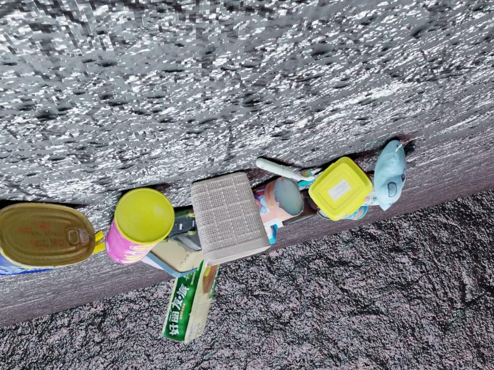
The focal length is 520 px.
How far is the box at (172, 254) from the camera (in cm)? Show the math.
Edges: (142, 262), (200, 246)
Physical size across the line of sight: about 10.8 cm
Size in the image = sqrt((200 - 142)^2 + (262 - 246)^2) = 60 px
Distance from the camera = focal length * physical size / size in the image = 520 * 10.8 / 60 = 93.6 cm
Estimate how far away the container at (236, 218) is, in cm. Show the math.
Edges: (216, 177), (236, 259)
Physical size across the line of sight: about 11.9 cm
Size in the image = sqrt((236 - 216)^2 + (259 - 177)^2) = 84 px
Distance from the camera = focal length * physical size / size in the image = 520 * 11.9 / 84 = 73.7 cm
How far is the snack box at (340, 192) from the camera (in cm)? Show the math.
Edges: (318, 207), (363, 171)
Physical size across the line of sight: about 9.5 cm
Size in the image = sqrt((363 - 318)^2 + (207 - 171)^2) = 58 px
Distance from the camera = focal length * physical size / size in the image = 520 * 9.5 / 58 = 85.2 cm
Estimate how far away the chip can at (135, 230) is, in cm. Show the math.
Edges: (139, 187), (138, 261)
Physical size across the line of sight: about 10.3 cm
Size in the image = sqrt((139 - 138)^2 + (261 - 187)^2) = 74 px
Distance from the camera = focal length * physical size / size in the image = 520 * 10.3 / 74 = 72.4 cm
